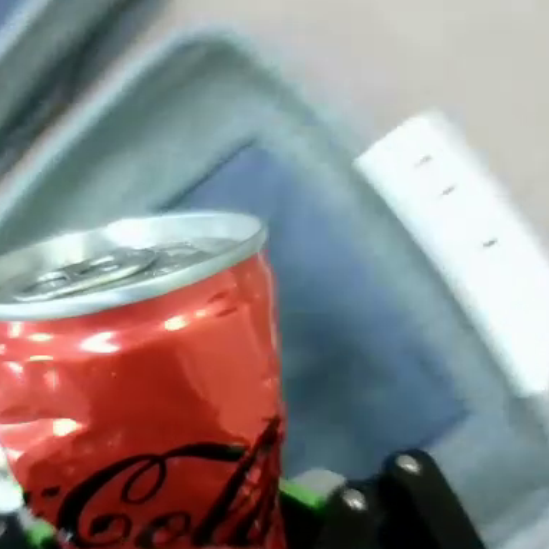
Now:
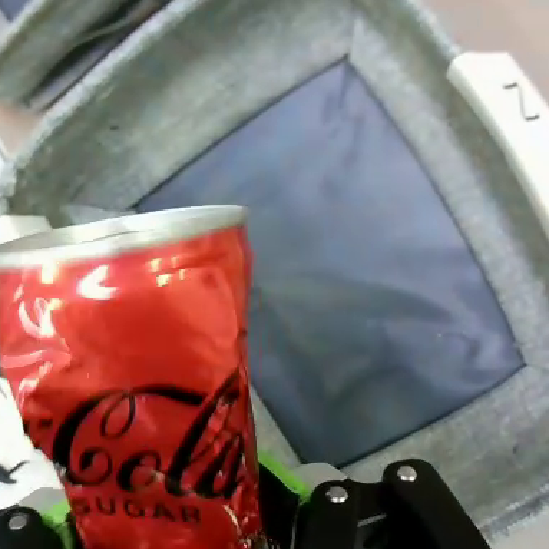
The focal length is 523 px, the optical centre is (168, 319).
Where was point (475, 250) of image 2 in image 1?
[403, 312]
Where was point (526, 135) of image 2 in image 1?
[439, 211]
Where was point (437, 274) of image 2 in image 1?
[368, 339]
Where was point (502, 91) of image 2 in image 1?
[413, 170]
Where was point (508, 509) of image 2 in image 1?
out of view
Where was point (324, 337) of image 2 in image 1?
hidden
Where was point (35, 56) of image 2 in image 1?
out of view
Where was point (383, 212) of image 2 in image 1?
[309, 287]
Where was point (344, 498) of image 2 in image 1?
on the gripper
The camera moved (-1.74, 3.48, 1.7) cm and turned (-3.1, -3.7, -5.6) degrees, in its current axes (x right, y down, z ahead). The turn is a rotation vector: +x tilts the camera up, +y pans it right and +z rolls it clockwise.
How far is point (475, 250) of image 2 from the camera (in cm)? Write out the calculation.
Same point in image 1: (403, 312)
Lens distortion: too large to triangulate
Estimated depth ≈ 26.2 cm
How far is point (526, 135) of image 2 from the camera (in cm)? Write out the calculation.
Same point in image 1: (439, 211)
Lens distortion: too large to triangulate
Estimated depth ≈ 17.5 cm
